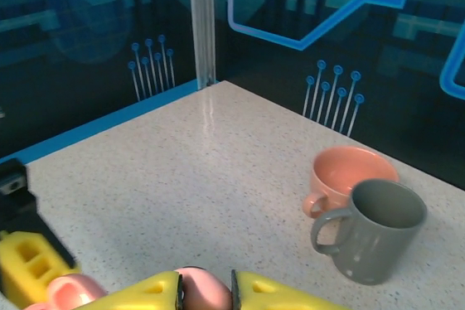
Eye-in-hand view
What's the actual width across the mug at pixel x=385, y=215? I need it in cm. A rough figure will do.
8
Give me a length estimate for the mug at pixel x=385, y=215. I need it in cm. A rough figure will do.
13
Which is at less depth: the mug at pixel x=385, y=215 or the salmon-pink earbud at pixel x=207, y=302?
salmon-pink earbud
